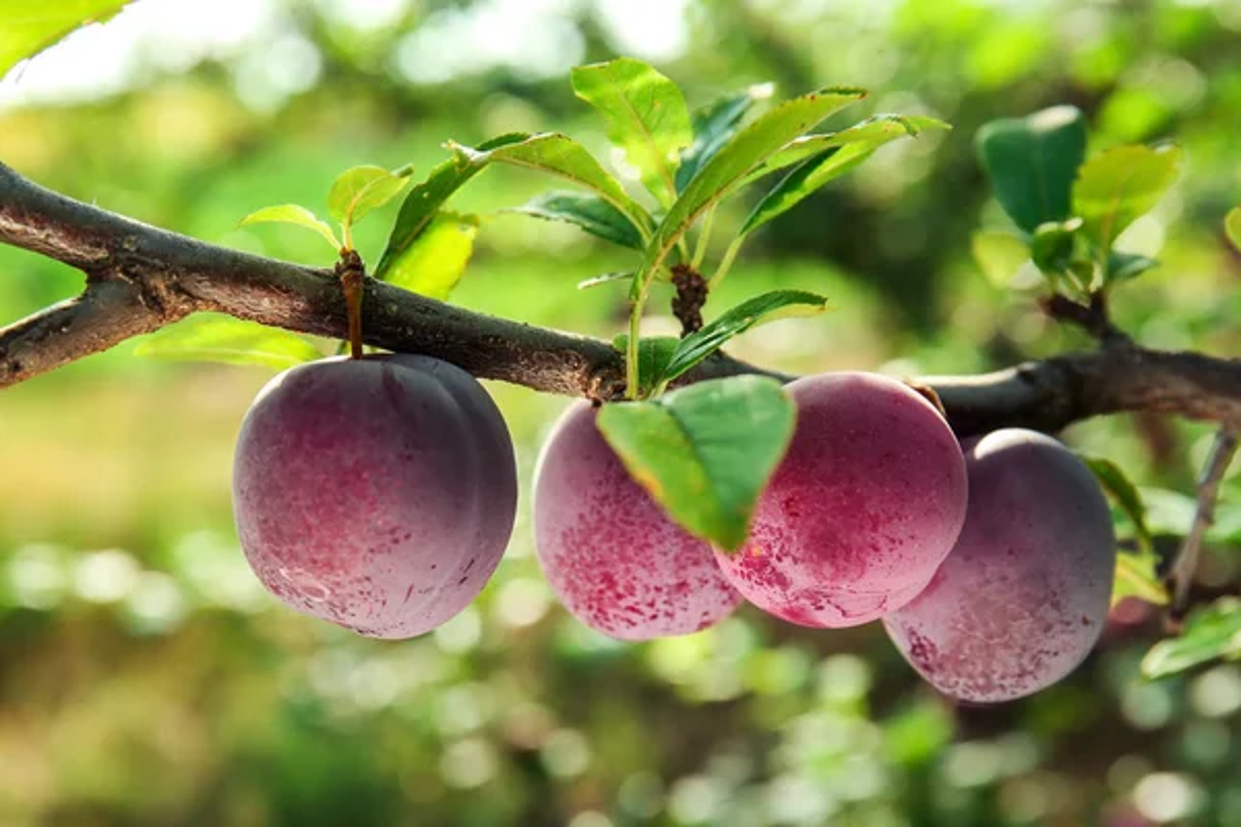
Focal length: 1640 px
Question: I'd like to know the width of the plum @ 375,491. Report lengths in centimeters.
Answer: The plum @ 375,491: about 4.9 centimeters.

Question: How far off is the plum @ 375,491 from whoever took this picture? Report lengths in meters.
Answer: Depth: 0.274 meters.

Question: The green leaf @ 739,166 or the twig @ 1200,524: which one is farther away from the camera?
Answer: Probably the twig.

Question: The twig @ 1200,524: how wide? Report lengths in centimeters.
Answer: I'd estimate 0.3 centimeters.

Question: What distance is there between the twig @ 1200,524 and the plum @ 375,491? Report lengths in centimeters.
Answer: Roughly 18.5 centimeters in a straight line.

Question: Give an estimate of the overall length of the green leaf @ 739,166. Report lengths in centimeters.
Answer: Roughly 4.8 centimeters at its longest.

